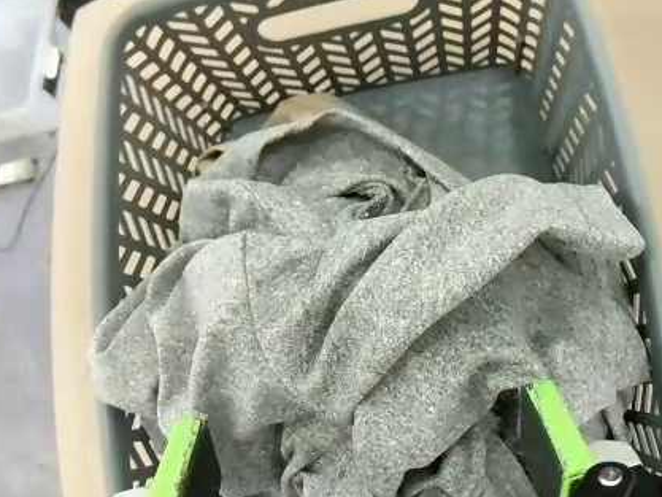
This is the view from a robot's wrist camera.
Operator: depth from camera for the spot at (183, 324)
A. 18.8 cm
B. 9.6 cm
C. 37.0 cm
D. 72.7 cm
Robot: A
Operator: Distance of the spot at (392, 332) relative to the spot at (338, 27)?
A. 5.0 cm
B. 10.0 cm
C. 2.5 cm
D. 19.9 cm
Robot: D
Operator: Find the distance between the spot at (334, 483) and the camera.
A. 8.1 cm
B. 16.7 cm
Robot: B
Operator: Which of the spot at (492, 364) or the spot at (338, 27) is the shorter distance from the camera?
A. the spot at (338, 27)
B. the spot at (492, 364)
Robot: B
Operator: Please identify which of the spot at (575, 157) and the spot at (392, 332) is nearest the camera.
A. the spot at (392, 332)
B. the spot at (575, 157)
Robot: A
